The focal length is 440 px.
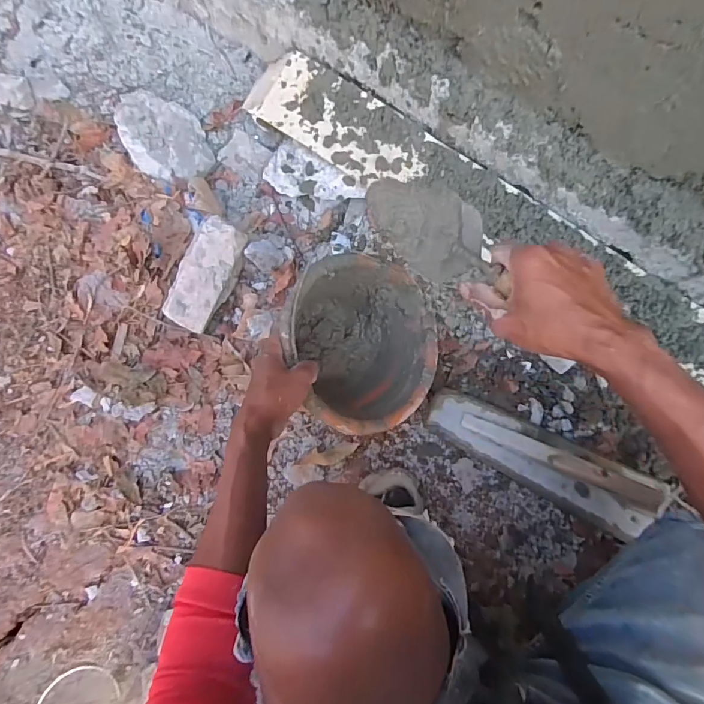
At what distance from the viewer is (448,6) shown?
1.868 feet

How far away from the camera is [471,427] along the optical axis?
748 mm

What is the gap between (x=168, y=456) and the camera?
2.634ft

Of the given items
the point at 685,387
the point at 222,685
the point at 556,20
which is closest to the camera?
the point at 685,387

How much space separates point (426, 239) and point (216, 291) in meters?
0.485

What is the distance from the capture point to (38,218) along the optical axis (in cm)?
91.6

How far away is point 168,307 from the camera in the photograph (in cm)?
82.9

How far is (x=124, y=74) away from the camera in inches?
39.41

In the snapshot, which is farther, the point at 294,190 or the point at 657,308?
the point at 294,190

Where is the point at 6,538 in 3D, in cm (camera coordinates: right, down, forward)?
(-57.2, 31.0, 74.2)

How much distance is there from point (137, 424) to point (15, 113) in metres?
0.768

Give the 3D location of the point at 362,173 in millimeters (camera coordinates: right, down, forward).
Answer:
(19, -325, 796)

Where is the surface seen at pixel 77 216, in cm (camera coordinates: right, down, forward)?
(-57.6, -28.4, 92.4)

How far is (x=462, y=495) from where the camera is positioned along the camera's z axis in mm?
735

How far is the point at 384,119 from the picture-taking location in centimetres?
77.5

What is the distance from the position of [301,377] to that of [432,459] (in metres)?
0.329

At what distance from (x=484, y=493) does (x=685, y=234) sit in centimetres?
48.6

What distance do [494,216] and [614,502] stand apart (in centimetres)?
51.6

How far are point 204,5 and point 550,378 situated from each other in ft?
3.447

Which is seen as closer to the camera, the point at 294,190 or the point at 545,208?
the point at 545,208

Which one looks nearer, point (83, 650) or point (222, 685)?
point (222, 685)

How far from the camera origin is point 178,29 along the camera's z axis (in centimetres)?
100.3

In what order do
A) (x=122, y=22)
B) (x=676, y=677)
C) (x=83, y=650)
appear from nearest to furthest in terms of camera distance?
1. (x=676, y=677)
2. (x=83, y=650)
3. (x=122, y=22)
